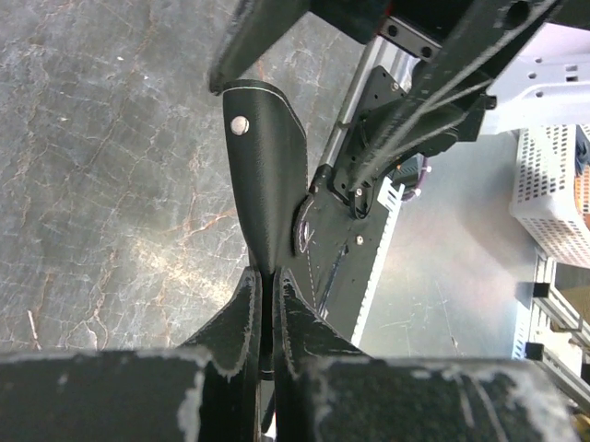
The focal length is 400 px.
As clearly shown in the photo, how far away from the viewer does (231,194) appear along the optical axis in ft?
1.215

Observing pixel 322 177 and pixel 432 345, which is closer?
pixel 322 177

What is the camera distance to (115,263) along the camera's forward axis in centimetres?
29.8

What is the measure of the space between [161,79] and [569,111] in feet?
1.168

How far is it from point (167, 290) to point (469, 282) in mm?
461

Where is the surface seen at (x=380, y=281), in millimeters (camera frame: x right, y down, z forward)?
(101, 72, 482)

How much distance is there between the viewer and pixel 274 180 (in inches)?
5.57

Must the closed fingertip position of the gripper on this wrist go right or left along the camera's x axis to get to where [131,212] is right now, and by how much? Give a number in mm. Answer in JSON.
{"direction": "left", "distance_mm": 121}

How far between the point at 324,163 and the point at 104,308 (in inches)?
10.75

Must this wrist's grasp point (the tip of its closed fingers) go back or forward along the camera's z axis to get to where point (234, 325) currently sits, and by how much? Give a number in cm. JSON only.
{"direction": "back", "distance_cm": 6.1}

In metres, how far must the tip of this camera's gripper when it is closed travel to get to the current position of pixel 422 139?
0.096

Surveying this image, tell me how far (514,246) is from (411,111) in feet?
2.156

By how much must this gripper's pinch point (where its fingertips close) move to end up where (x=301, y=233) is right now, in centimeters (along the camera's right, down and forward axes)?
(1.3, -1.4, 2.1)

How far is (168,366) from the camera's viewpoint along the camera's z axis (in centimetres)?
3.2

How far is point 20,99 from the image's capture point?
0.271 meters

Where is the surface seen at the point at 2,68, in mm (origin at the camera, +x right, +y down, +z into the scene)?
(-205, -107, 266)

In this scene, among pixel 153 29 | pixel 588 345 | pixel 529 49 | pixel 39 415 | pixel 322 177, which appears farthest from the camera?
pixel 588 345

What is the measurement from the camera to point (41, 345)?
0.261 metres

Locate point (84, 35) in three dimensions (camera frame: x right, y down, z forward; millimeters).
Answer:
(-166, -147, 304)

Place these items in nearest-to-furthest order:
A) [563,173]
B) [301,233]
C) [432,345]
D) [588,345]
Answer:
[301,233] → [432,345] → [563,173] → [588,345]

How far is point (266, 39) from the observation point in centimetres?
18.3

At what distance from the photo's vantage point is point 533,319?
2.354 ft

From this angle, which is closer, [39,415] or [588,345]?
[39,415]

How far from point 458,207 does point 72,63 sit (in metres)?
0.533

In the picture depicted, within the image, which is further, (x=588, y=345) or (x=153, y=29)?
(x=588, y=345)

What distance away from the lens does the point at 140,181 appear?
0.318m

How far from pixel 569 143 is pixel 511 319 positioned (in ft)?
0.993
